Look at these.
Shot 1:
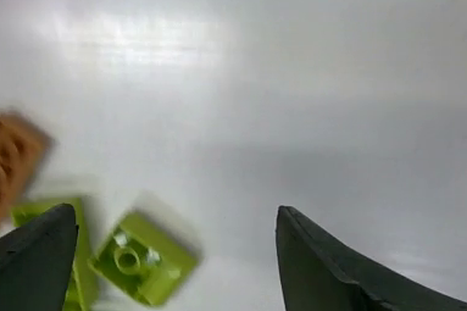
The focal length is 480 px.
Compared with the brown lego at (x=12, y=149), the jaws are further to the right in the image.
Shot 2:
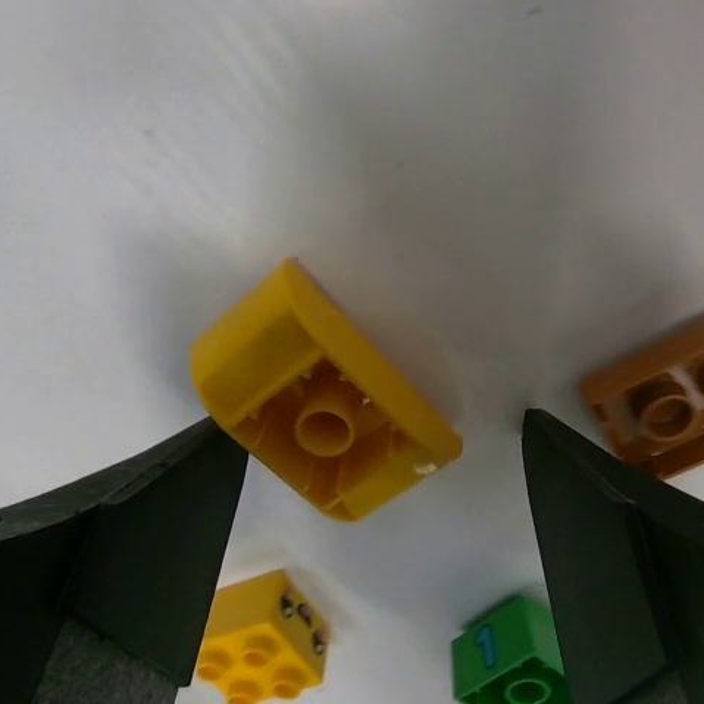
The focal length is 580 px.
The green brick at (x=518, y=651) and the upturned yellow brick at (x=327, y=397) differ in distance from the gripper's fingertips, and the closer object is the upturned yellow brick.
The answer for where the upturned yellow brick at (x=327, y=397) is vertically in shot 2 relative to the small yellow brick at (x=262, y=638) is up.
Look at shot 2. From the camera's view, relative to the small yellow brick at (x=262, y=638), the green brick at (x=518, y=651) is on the right.
